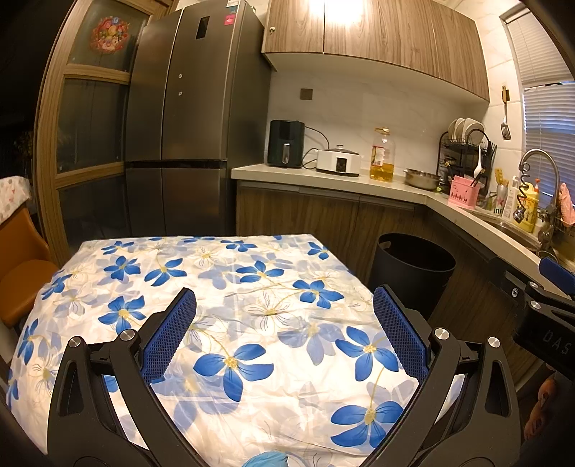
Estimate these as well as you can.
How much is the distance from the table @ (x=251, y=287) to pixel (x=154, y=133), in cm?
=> 101.0 cm.
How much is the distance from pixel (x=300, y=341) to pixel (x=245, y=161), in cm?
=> 108.2 cm.
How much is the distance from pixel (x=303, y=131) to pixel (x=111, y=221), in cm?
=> 137.4 cm.
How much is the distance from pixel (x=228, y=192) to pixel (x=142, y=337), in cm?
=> 102.7 cm.
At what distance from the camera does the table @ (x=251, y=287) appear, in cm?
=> 40.2 cm.
